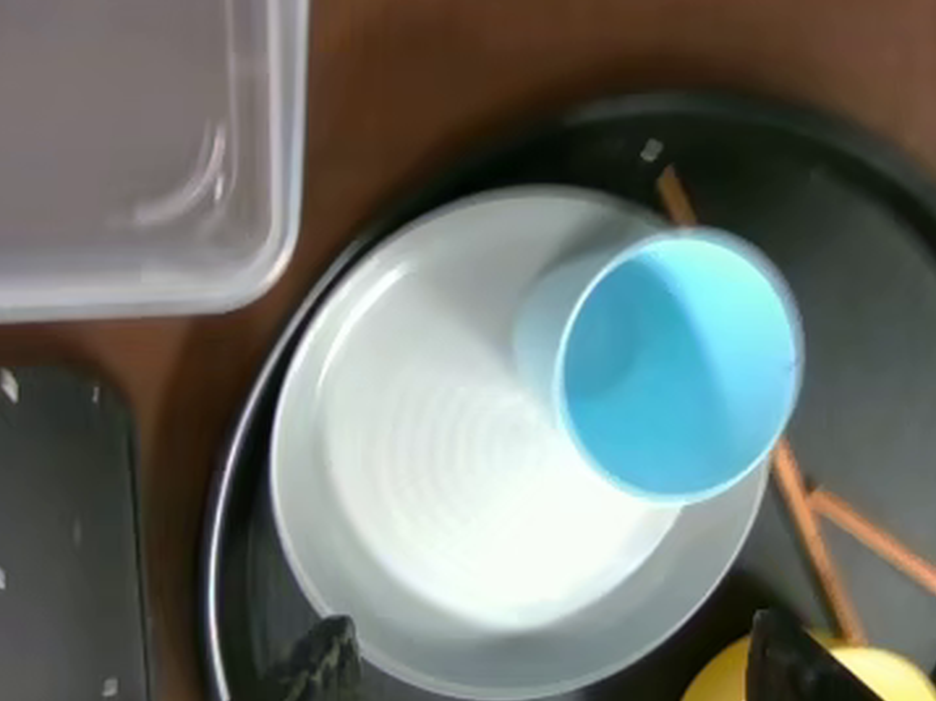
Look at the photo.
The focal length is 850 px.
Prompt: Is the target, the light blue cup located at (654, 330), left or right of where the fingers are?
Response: Right.

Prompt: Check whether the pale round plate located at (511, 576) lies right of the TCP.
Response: No.

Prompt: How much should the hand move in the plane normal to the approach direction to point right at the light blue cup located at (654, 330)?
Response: 0.04 m right / 0.06 m down.

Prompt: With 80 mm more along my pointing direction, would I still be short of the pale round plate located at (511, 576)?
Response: Yes.

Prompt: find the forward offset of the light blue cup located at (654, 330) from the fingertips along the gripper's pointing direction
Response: 0.23 m.

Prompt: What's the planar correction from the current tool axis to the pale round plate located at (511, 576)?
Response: 0.02 m left / 0.15 m down.

